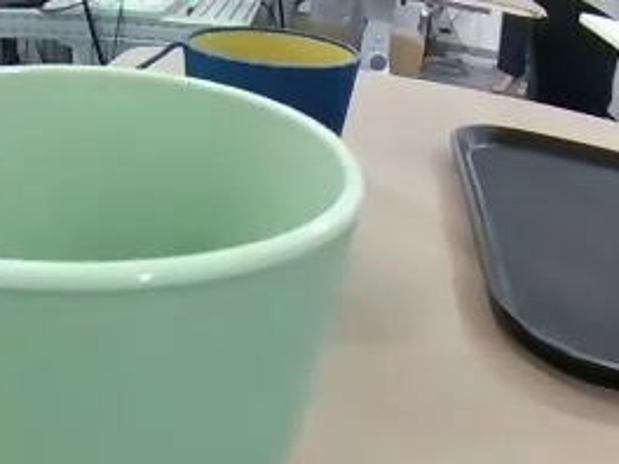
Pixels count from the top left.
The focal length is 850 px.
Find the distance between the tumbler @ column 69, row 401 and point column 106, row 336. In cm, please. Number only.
0.9
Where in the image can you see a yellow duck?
not in the image
